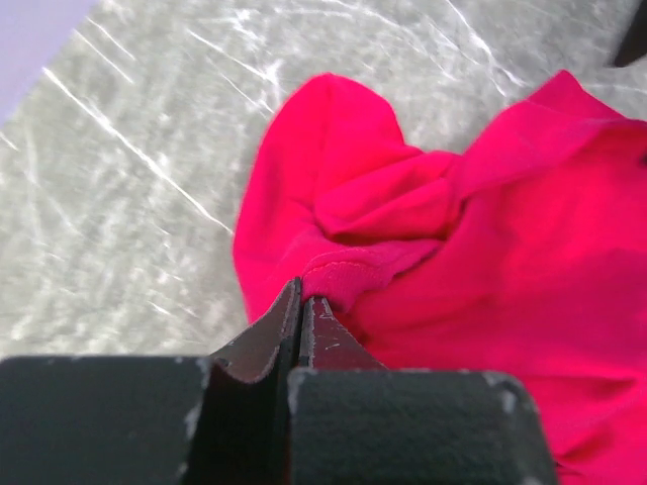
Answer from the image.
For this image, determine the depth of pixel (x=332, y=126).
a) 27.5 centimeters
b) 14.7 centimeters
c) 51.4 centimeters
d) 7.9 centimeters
a
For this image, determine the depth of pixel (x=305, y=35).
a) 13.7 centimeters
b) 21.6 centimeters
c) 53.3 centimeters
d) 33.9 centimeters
d
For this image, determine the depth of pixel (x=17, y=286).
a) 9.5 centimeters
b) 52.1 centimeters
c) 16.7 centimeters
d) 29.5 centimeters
d
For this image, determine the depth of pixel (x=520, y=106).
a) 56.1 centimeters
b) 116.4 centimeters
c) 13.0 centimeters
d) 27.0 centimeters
d
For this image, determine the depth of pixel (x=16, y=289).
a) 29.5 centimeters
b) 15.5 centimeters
a
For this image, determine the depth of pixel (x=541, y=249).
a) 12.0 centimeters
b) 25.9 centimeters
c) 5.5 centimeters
b
